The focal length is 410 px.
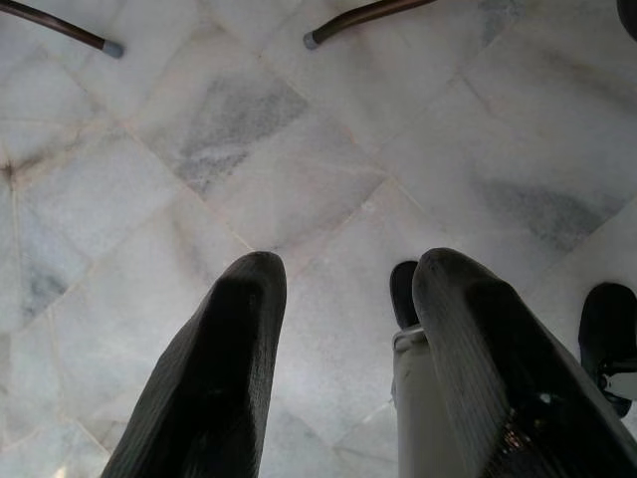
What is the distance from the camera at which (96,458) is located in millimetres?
761

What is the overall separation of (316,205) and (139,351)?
423mm

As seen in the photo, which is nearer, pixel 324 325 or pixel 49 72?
pixel 324 325

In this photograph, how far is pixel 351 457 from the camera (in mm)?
677

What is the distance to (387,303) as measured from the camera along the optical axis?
26.22 inches

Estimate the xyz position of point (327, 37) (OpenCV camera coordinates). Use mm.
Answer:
(10, -333, 649)

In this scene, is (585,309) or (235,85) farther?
(235,85)

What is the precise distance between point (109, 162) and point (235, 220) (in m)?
0.279

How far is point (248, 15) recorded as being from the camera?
0.716 metres

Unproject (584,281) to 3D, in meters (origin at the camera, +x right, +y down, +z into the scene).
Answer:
(0.409, 0.060, 0.623)

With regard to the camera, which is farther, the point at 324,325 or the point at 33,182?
the point at 33,182

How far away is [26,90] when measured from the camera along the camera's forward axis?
80.9cm

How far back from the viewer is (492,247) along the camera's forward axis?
0.641 m

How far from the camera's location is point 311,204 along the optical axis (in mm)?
689

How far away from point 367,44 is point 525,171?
13.14 inches

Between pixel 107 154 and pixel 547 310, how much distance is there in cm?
82.2

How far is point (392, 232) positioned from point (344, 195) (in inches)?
3.97

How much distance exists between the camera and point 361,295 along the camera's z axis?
0.673 meters

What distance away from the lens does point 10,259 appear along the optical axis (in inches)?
31.17

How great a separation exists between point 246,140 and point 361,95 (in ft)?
0.707

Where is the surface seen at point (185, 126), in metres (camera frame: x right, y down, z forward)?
(-0.249, -0.211, 0.733)
